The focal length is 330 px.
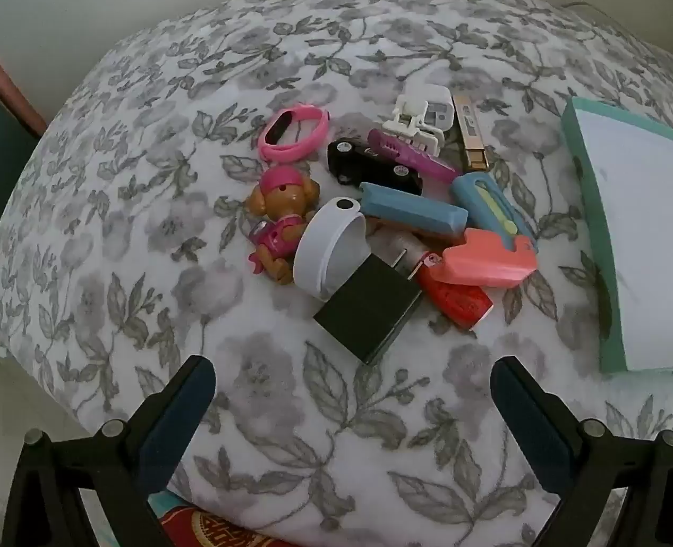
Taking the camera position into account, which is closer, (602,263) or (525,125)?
(602,263)

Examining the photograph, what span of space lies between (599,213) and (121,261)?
0.394m

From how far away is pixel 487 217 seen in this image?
0.611ft

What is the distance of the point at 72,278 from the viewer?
0.267 meters

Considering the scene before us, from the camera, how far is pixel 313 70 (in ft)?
0.966

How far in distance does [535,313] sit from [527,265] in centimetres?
3.6

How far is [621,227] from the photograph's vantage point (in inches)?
7.15

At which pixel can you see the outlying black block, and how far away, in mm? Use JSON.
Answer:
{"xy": [367, 309], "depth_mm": 174}

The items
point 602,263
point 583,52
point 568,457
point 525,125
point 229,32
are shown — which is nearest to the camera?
point 568,457

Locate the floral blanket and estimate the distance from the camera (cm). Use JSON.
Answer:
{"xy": [139, 230], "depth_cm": 26.4}

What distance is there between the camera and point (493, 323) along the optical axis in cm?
18.6

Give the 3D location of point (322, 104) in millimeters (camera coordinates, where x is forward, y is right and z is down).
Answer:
(273, -15, -155)

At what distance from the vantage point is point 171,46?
40.2 centimetres

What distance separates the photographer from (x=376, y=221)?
0.218 m

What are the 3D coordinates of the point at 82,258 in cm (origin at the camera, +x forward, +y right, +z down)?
(27.2, -27.2, -1.4)

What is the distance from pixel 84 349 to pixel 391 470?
282mm

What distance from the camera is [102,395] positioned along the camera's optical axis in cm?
21.7

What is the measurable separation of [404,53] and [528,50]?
151 mm

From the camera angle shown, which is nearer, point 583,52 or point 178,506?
point 178,506
